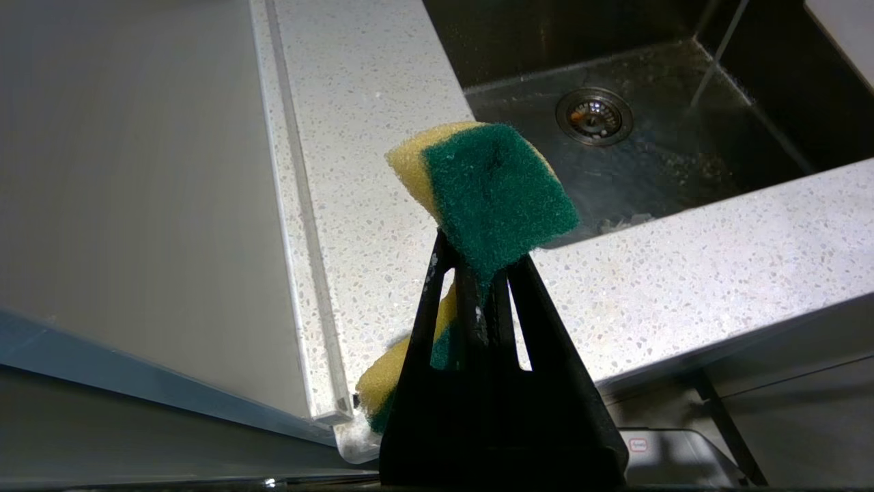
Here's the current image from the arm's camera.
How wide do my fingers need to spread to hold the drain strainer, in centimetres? About 11.3 cm.
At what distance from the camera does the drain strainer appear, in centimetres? About 67.0 cm.
